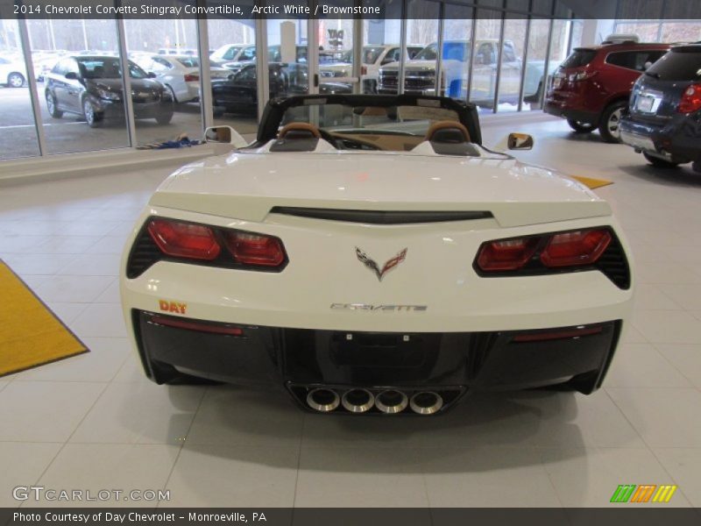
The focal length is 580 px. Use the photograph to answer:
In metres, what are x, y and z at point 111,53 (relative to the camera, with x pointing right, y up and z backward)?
(-3.54, 3.09, -8.55)

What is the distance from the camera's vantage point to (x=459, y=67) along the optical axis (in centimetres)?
1305

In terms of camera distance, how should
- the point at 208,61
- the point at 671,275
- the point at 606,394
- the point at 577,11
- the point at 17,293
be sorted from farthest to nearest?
the point at 577,11 → the point at 208,61 → the point at 671,275 → the point at 17,293 → the point at 606,394

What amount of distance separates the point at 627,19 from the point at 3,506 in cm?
1951

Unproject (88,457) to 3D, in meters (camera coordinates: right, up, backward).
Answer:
(-0.82, -0.61, -1.81)

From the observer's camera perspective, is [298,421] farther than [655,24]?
No

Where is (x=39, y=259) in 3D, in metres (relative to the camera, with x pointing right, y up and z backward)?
(-2.00, 0.02, -3.71)

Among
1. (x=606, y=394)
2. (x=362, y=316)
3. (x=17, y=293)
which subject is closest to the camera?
(x=362, y=316)

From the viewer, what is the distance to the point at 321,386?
1600 mm

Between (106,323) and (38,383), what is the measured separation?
56 centimetres

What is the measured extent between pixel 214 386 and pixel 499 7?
13393 millimetres

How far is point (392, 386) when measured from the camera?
5.18 feet

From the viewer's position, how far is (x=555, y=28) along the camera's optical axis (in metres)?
15.1

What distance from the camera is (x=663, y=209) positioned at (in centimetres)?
549

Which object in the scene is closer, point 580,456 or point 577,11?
point 580,456

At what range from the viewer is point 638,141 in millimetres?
6742

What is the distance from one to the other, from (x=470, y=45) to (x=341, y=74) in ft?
13.5

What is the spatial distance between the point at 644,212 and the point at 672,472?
4.14 m

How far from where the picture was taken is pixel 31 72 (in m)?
6.56

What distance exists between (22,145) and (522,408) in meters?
8.72

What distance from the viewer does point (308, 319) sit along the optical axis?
1.49 m

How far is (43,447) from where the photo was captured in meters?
1.86

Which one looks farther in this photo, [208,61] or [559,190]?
[208,61]
